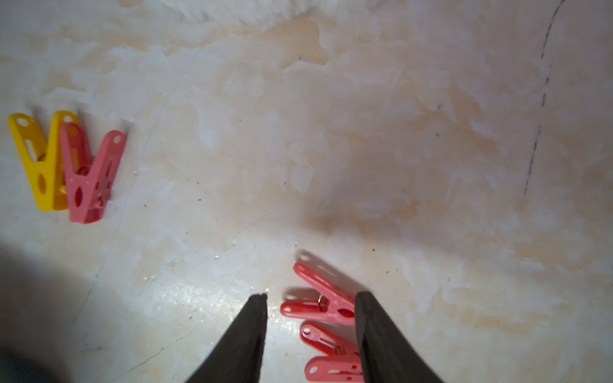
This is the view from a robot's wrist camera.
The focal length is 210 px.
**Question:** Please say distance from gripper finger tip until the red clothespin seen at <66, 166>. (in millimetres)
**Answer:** 160 millimetres from the fingertips.

